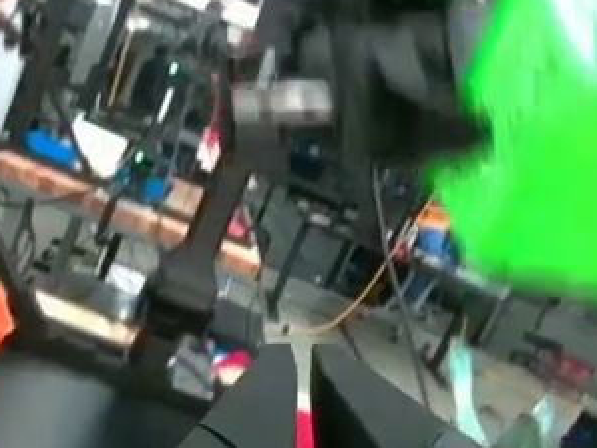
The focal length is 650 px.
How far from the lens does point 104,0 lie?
3.43 metres

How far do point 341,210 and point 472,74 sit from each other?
12.245 feet

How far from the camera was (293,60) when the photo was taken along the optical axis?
0.29 meters

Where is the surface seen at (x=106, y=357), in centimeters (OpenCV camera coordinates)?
(-21.7, 15.0, 71.1)

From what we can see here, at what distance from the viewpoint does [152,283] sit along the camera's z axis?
0.72m

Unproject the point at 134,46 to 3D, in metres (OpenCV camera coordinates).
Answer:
(-0.876, -0.937, 3.461)

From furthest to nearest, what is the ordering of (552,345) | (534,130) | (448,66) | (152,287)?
1. (552,345)
2. (152,287)
3. (448,66)
4. (534,130)

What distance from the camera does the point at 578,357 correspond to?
13.888 feet

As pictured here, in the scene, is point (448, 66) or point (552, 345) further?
point (552, 345)

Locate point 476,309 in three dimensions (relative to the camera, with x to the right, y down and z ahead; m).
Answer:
(1.106, 0.539, 4.110)

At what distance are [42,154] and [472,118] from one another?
169.5 centimetres

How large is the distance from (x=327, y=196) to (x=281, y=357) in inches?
152.22

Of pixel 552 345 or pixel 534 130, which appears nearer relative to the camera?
pixel 534 130

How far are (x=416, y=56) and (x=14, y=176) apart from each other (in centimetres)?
150.3

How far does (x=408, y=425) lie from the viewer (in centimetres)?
7.4

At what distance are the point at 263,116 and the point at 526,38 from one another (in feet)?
0.38

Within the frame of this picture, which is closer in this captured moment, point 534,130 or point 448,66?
point 534,130

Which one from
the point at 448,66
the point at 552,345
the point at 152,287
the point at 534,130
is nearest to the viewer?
the point at 534,130

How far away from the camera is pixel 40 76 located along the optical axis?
2.02 metres

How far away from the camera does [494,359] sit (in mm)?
4333

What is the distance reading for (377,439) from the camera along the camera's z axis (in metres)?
0.07

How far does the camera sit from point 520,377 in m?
4.31

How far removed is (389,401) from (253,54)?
233 millimetres
